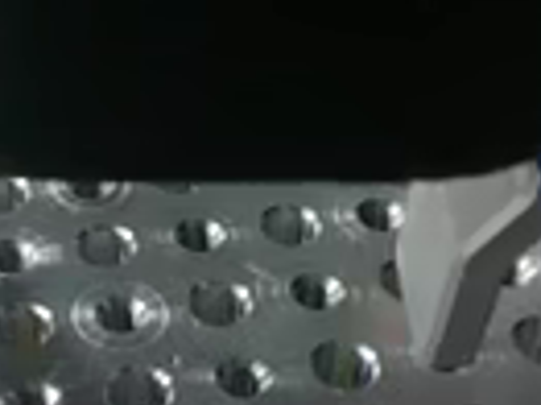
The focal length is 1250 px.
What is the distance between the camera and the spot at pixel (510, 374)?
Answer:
Approximately 17.3cm.
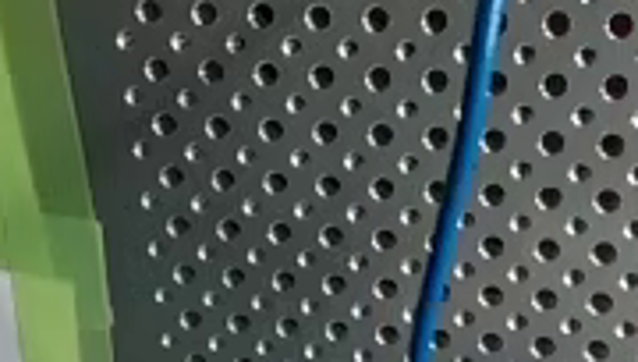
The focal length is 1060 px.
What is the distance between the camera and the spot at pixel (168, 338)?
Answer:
Approximately 43.7cm.
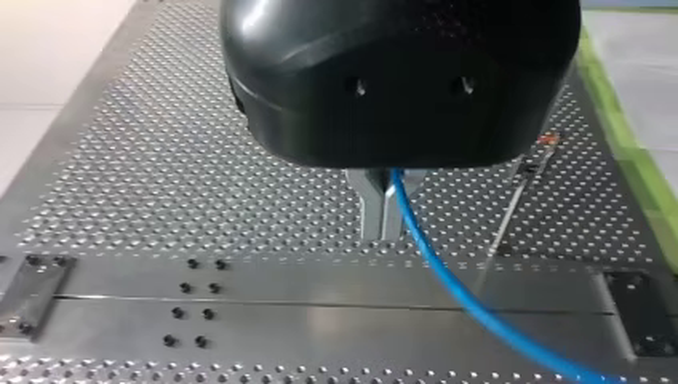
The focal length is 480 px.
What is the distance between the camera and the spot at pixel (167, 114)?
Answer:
Approximately 70.9cm.
